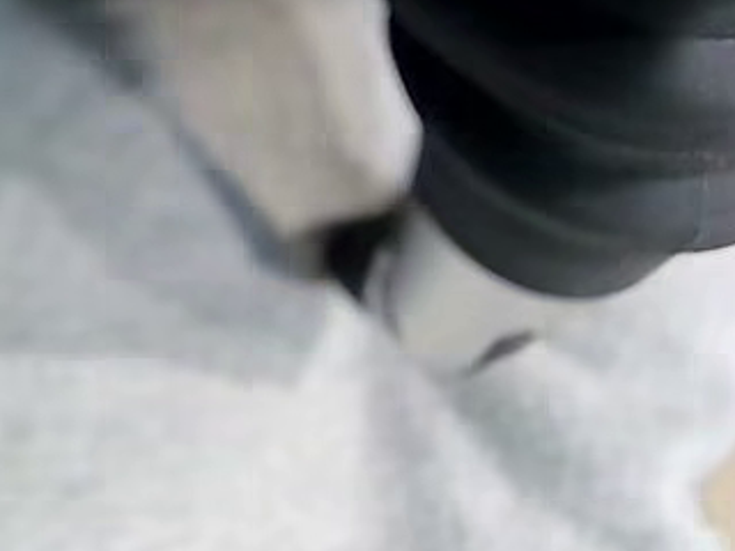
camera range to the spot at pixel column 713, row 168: 70 millimeters
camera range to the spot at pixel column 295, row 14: 105 millimeters
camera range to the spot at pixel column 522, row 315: 107 millimeters
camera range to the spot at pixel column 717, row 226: 75 millimeters
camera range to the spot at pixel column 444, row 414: 118 millimeters
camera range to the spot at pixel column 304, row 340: 107 millimeters
